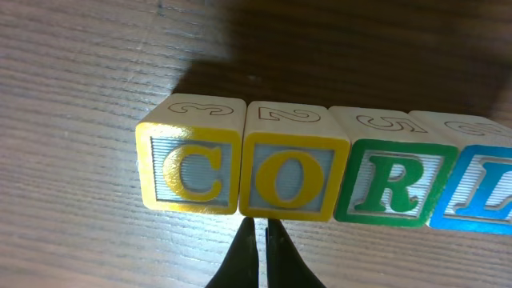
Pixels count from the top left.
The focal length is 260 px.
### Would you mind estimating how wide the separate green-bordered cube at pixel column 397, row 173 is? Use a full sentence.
To fit around the separate green-bordered cube at pixel column 397, row 173, the fingers should spread 2.9 cm.

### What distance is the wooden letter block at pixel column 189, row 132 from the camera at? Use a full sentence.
The camera sees the wooden letter block at pixel column 189, row 132 at a depth of 6.9 cm.

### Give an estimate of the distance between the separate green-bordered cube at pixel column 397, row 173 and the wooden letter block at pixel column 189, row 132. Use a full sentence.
In the real scene, the separate green-bordered cube at pixel column 397, row 173 and the wooden letter block at pixel column 189, row 132 are separated by 5.9 cm, point to point.

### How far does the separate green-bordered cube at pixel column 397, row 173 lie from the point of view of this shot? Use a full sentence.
The separate green-bordered cube at pixel column 397, row 173 appears at a camera distance of 7.3 cm.

